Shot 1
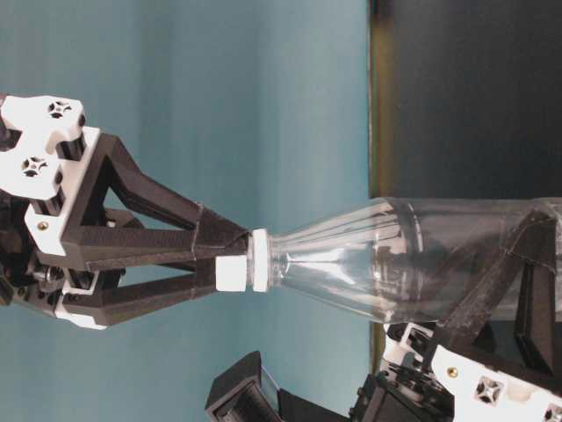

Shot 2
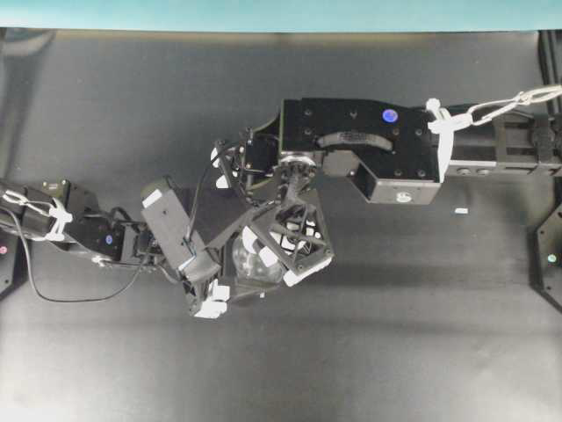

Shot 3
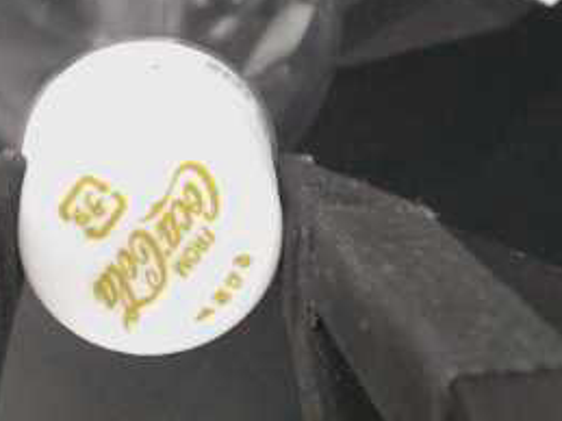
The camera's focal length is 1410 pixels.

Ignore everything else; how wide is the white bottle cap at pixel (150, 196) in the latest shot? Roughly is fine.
3 cm.

